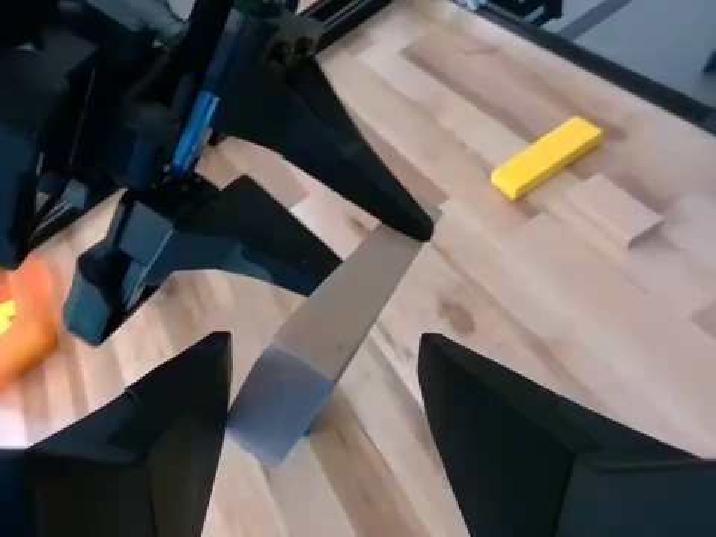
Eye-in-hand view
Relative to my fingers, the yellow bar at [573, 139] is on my right.
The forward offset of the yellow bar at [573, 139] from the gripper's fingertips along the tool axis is 32.9 centimetres.
